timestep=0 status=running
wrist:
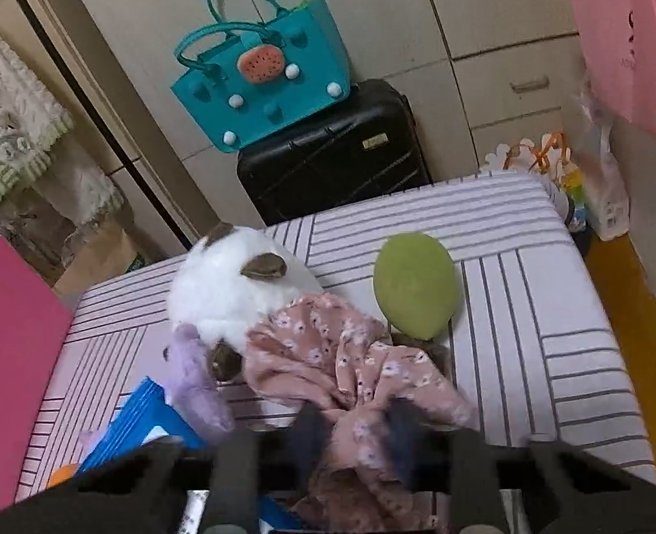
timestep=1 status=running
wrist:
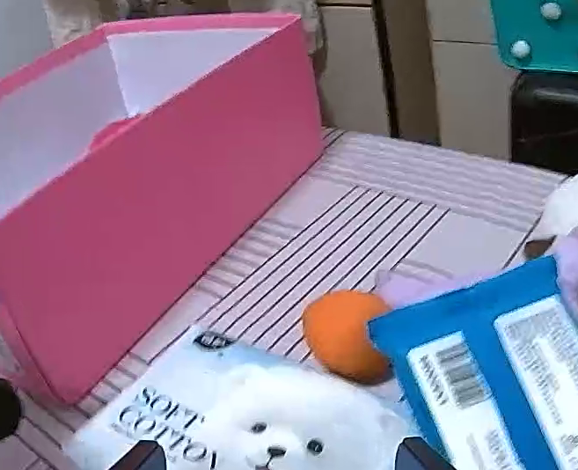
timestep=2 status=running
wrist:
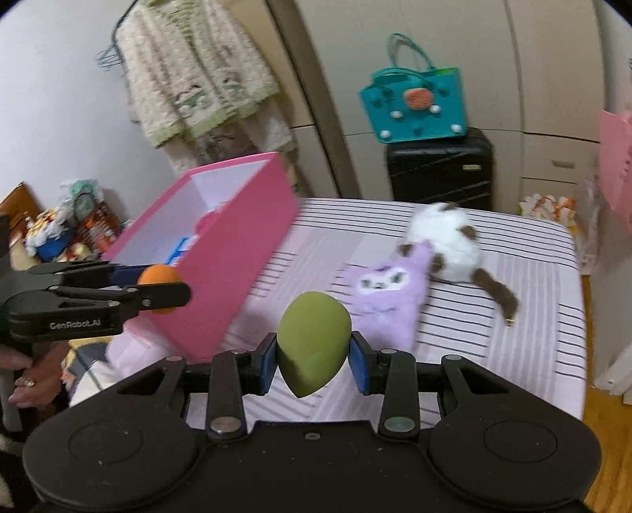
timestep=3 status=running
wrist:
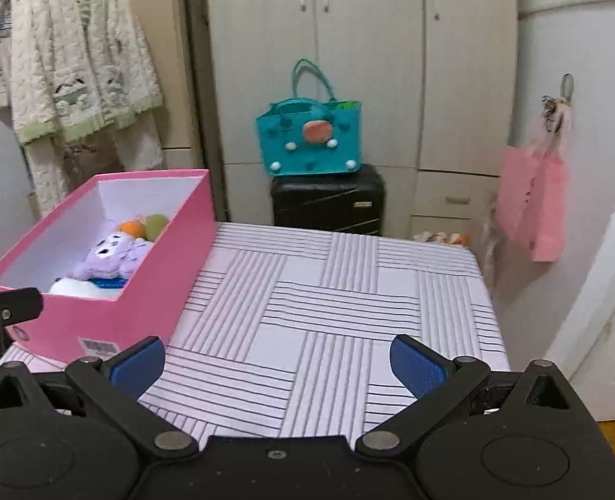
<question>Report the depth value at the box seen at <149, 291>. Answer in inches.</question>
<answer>Looks like 12.1 in.</answer>
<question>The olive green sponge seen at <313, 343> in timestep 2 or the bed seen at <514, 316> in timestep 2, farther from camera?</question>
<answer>I'd go with the bed.</answer>
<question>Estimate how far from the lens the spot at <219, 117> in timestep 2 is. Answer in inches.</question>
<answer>37.2 in.</answer>
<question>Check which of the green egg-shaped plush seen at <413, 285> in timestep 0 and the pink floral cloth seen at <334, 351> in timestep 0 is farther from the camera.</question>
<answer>I think the green egg-shaped plush.</answer>
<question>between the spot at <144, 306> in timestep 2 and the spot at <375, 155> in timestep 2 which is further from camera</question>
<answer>The spot at <375, 155> in timestep 2 sits farther back.</answer>
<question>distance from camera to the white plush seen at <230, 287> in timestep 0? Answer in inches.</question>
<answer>7.1 in or so.</answer>
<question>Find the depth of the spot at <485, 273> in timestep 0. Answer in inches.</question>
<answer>Maybe 8.3 in.</answer>
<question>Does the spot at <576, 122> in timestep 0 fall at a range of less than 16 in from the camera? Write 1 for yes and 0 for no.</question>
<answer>0</answer>
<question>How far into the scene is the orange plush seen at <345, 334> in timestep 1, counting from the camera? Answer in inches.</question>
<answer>Maybe 11.2 in.</answer>
